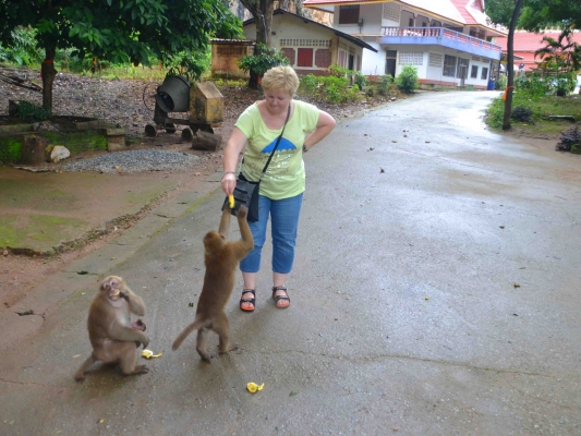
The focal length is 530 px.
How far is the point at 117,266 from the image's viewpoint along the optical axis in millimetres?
4951

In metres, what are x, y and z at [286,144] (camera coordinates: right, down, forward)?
(-0.03, -0.51, 3.71)

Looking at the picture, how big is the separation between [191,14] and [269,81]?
22.3 ft

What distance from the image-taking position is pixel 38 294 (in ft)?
14.2

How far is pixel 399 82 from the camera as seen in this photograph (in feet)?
92.8

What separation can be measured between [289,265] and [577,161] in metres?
10.2

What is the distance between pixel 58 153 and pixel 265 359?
6.69 meters

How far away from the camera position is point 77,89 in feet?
52.8

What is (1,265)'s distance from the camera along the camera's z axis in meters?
4.82

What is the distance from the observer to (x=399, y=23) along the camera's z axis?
36.0 m

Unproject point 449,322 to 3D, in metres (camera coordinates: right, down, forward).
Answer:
(1.22, 0.80, 4.10)

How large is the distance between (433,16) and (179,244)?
118 ft

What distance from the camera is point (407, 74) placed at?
91.4 feet

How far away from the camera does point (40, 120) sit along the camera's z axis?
9.50m

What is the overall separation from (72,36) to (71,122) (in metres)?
2.19

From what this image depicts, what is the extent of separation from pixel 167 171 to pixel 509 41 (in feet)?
39.1

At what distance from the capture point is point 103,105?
14.7m

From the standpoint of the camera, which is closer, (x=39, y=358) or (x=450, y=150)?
(x=39, y=358)

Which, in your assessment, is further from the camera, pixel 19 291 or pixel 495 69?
pixel 495 69

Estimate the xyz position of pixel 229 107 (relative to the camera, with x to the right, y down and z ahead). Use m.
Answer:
(-2.00, -3.62, 17.33)

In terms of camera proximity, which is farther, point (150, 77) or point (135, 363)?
point (150, 77)

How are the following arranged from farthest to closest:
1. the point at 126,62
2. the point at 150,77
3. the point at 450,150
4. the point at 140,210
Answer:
the point at 150,77, the point at 450,150, the point at 126,62, the point at 140,210

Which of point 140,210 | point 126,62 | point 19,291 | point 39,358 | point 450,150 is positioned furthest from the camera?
point 450,150
